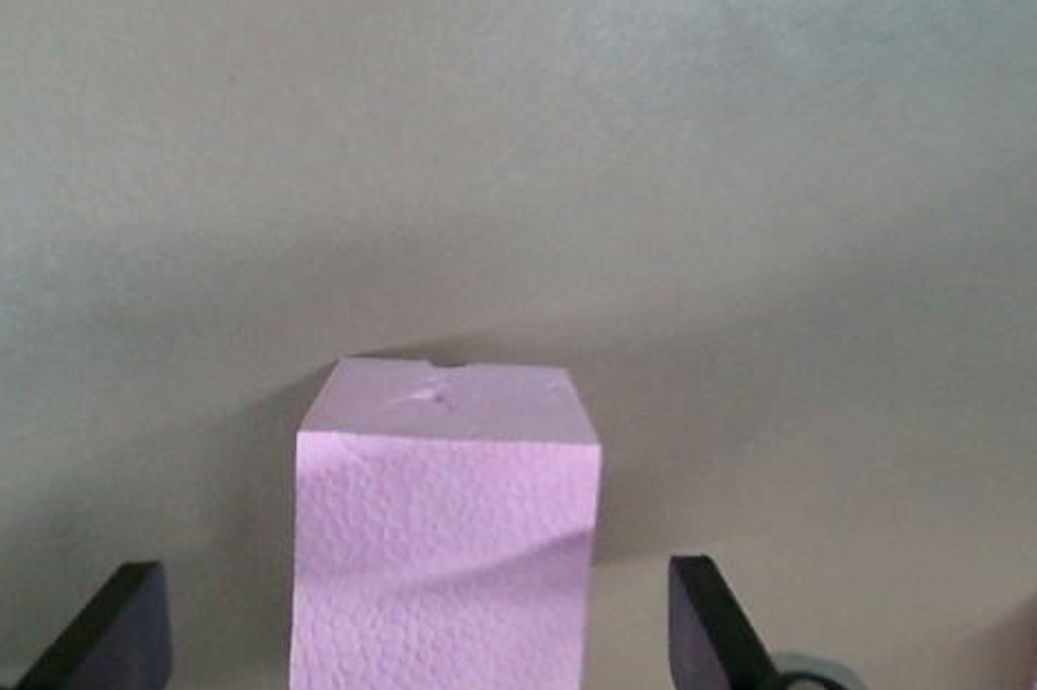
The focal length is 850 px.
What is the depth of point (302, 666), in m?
0.171
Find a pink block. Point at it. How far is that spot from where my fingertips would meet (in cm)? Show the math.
Where the fingertips would meet: pixel (421, 570), depth ≈ 16.4 cm
Pink block: pixel (444, 482), depth ≈ 16.6 cm
Ahead = object depth - fingertip depth = 16.6 - 16.4 = 0.2 cm
Right of the fingertips ≈ 0.4 cm
Down from the fingertips ≈ -1.6 cm
Straight-line distance = sqrt(ahead^2 + right^2 + down^2) = sqrt(0.2^2 + 0.4^2 + (-1.6)^2) = 1.7 cm
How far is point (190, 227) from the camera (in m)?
0.220
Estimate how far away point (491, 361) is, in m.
0.227
